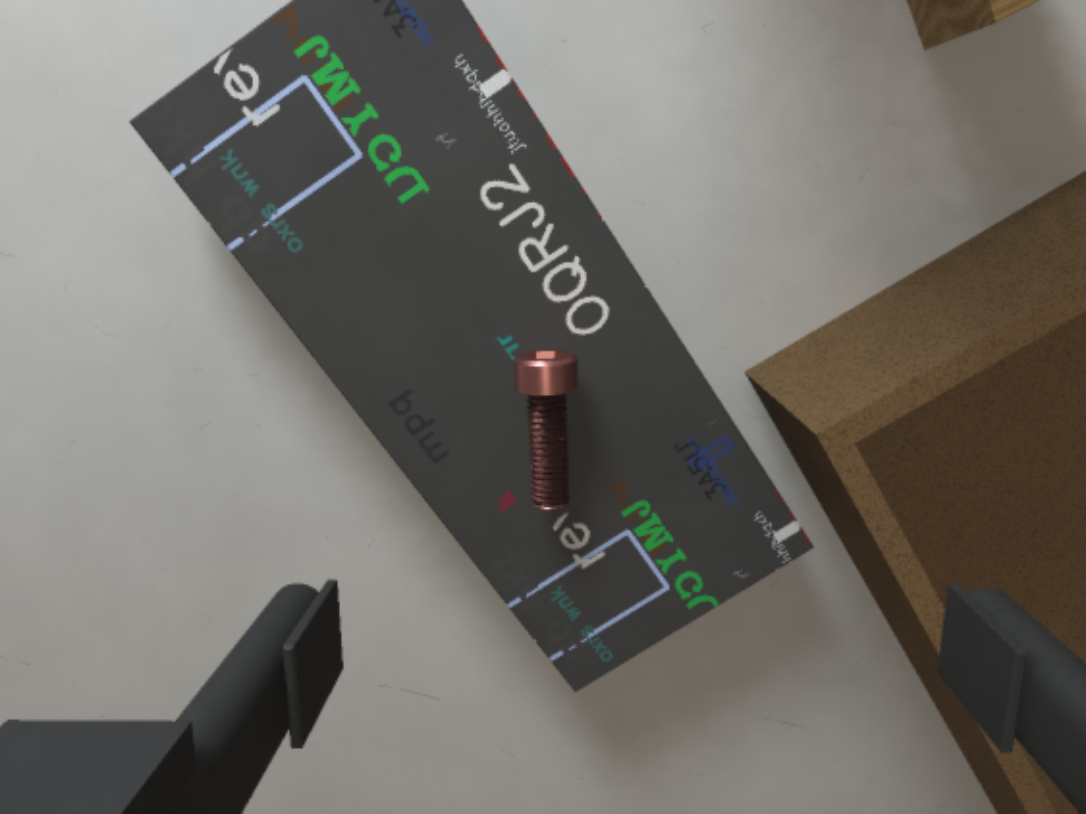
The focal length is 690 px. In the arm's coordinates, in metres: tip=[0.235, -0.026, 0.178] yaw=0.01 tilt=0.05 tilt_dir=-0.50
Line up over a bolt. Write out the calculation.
Bolt: at (546, 421)
Spot straight below the gripper: (591, 400)
Offset right in the picture ~ -0.014 m
Offset up in the picture ~ -0.003 m
Picture right, in the arm's axes = (cos(yaw), sin(yaw)) = (cos(0.01), sin(0.01)) = (1.000, 0.010)
Picture up, in the arm's axes = (-sin(yaw), cos(yaw)) = (-0.010, 1.000)
Move = offset right * picture right + offset up * picture up = -0.014 * (1.000, 0.010) + (-0.003) * (-0.010, 1.000) = (-0.014, -0.003) m
Target = tip + move = (0.235, -0.026) + (-0.014, -0.003) = (0.221, -0.029) m
Length of the move = sqrt((-0.014)**2 + (-0.003)**2) = 0.014 m
Lined up already (within 0.02 m)? 0.014 < 0.02, so yes
